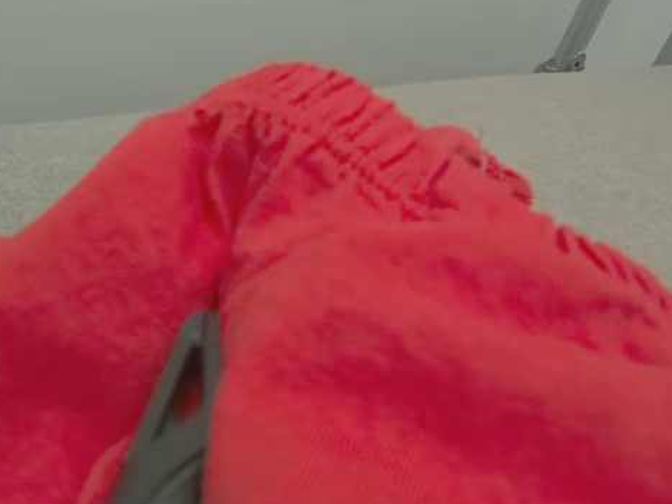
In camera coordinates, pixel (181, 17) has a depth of 65 cm.
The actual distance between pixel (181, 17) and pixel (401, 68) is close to 33 cm.
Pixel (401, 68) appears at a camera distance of 90 cm.
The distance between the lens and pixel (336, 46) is 81 cm.
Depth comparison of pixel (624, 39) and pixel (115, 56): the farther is pixel (624, 39).
